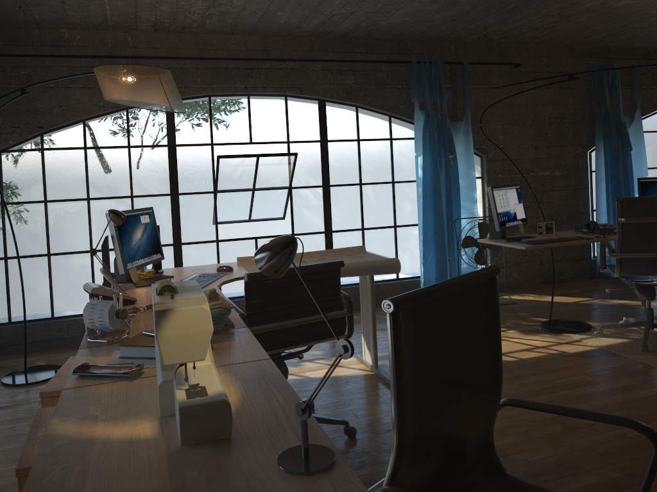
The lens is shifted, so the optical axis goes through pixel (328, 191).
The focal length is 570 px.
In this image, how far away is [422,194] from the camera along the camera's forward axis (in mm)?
5310

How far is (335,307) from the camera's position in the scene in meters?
2.63

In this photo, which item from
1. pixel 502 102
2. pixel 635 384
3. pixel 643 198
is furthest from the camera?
pixel 502 102

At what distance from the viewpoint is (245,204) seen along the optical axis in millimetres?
17944

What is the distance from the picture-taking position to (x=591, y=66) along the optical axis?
6.09 m

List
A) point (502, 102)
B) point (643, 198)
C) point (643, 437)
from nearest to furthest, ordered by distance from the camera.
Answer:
1. point (643, 437)
2. point (643, 198)
3. point (502, 102)

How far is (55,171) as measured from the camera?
19864 millimetres

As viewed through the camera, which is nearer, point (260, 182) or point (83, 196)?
point (260, 182)

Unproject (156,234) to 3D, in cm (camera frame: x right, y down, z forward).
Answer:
(-98, 25, 321)

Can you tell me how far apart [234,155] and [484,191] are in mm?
2610

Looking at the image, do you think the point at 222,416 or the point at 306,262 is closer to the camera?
the point at 222,416

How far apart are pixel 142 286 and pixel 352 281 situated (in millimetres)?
16205

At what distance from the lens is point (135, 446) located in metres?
1.11

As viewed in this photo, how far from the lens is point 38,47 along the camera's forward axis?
442 cm

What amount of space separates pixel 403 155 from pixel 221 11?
508 inches

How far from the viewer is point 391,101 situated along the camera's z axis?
5361 millimetres

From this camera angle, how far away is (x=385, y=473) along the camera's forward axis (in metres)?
2.36

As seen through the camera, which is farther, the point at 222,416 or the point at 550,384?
the point at 550,384

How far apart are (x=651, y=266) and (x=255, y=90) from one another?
3.33m

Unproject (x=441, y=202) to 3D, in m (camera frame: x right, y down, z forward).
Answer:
(1.05, 0.11, 5.26)

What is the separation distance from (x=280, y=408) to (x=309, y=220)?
51.2ft

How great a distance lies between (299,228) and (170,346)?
15.7 meters

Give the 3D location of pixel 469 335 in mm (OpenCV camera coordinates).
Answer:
(317, 323, 1268)
